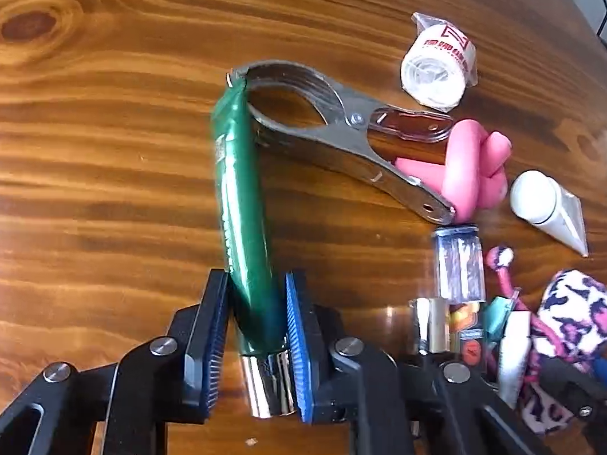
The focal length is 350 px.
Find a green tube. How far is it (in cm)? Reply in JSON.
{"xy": [259, 311], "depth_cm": 10.9}
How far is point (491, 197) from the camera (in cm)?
14.2
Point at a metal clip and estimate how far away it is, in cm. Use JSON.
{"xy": [338, 145], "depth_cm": 13.9}
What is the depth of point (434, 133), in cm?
16.7
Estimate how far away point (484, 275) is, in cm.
15.1
